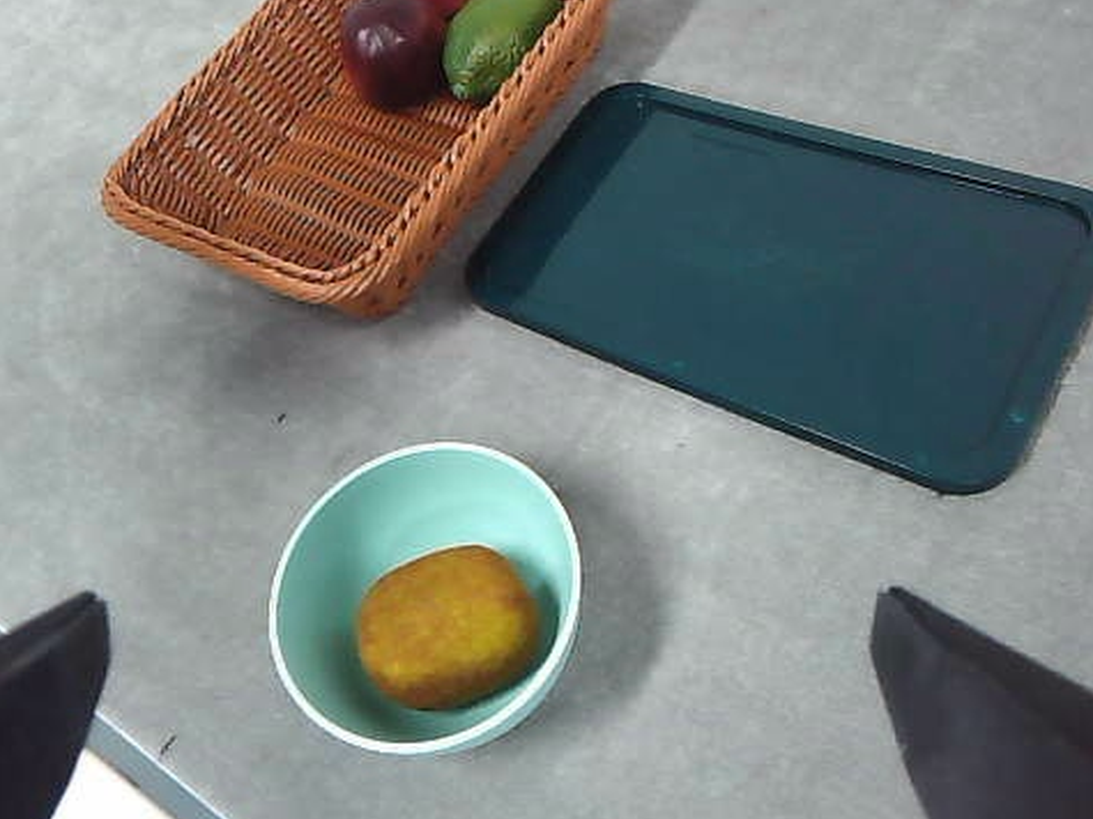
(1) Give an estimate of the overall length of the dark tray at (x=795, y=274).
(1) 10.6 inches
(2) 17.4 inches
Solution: (1)
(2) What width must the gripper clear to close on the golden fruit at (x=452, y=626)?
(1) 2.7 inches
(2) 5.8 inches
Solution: (1)
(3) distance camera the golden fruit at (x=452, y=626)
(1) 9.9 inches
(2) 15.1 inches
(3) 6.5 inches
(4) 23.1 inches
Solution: (2)
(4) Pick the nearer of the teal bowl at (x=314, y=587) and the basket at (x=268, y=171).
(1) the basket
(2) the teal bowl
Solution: (2)
